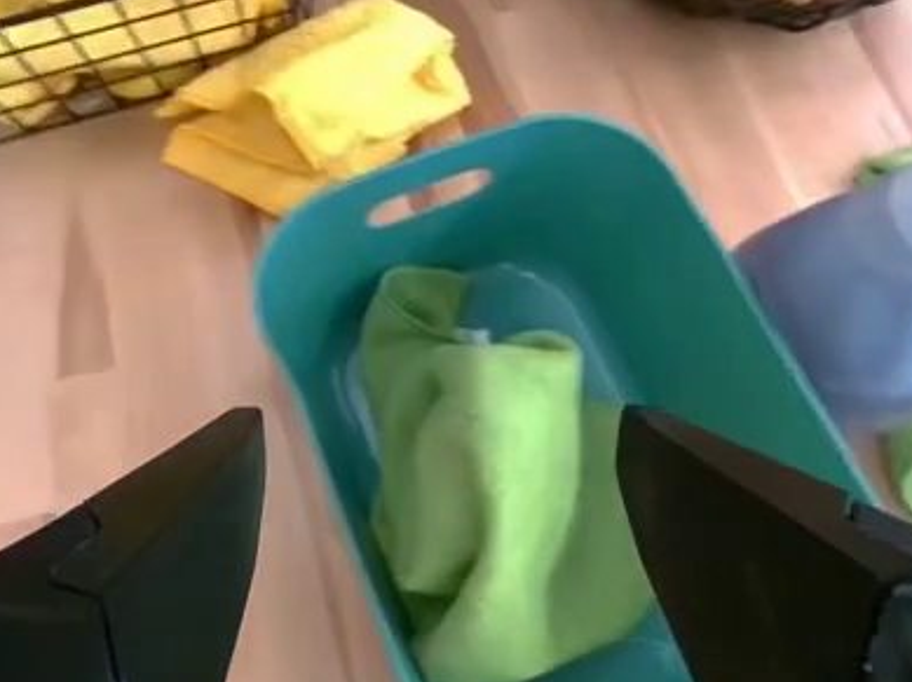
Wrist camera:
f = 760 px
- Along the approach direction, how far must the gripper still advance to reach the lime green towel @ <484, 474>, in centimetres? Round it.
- The approach-axis offset between the TCP and the lime green towel @ <484, 474> is 14 centimetres.
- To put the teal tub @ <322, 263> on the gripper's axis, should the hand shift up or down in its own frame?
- In the tool frame, the vertical direction toward the teal tub @ <322, 263> is down.
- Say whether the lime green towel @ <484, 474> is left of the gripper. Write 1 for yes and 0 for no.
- 0
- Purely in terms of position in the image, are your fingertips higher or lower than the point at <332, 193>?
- The fingertips are lower in the image.
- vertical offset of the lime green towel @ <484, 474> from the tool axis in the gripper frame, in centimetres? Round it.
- The gripper's vertical error to the lime green towel @ <484, 474>, expressed in its own frame, is 10 centimetres down.
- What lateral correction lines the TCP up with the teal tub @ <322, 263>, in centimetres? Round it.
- The side offset from the fingertips to the teal tub @ <322, 263> works out to 4 centimetres left.
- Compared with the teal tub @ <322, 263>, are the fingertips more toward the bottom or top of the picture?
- The fingertips are nearer the bottom of the picture than the teal tub @ <322, 263>.
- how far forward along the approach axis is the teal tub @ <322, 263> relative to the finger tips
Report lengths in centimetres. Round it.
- The remaining forward travel before the fingers are even with the teal tub @ <322, 263> is 24 centimetres.
